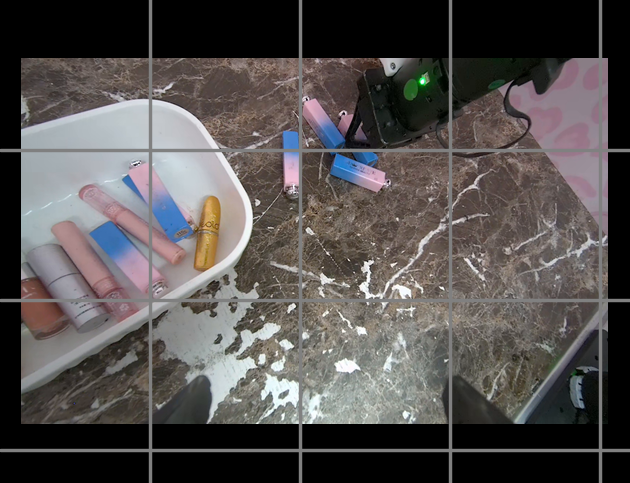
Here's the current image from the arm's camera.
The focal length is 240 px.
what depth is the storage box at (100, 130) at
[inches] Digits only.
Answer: 8.9
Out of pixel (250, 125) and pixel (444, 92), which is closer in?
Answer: pixel (444, 92)
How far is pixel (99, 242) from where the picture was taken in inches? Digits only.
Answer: 9.0
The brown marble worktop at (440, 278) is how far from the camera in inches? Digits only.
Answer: 12.1
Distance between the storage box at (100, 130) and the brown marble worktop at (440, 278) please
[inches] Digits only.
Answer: 15.1
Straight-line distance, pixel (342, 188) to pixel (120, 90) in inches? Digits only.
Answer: 11.0
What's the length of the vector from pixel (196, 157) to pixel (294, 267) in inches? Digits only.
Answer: 5.9
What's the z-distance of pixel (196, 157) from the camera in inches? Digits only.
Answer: 10.5
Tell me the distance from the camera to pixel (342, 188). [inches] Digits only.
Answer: 12.6
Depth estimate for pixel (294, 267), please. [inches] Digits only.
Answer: 10.9
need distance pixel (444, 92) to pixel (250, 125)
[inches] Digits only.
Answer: 8.9
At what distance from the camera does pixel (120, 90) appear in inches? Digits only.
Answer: 11.9
